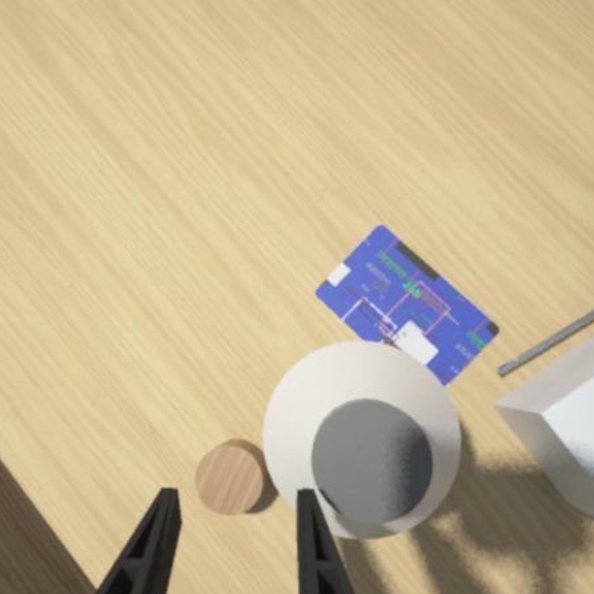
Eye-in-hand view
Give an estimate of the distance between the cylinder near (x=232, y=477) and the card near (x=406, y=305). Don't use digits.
five inches

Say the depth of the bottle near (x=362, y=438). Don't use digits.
five inches

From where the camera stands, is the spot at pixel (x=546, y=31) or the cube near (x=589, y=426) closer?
the cube near (x=589, y=426)

